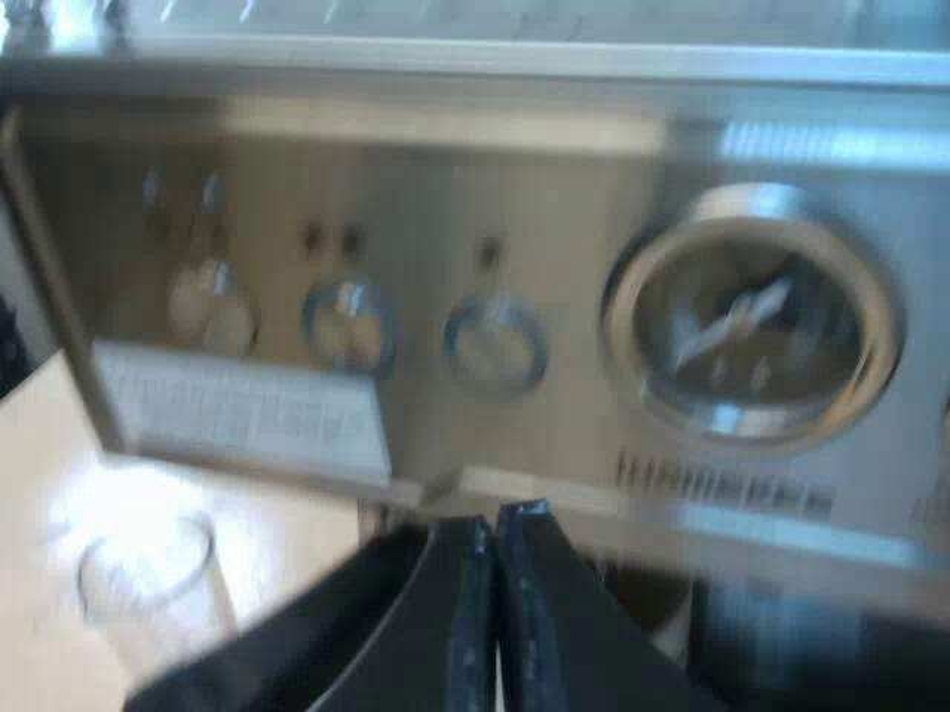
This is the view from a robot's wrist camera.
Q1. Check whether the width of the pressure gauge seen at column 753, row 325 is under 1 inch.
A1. No

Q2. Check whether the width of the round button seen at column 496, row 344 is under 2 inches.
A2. Yes

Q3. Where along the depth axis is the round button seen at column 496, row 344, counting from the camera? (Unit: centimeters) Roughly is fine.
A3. 17 centimeters, roughly.

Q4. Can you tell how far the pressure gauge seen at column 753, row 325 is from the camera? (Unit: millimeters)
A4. About 154 millimeters from the camera.

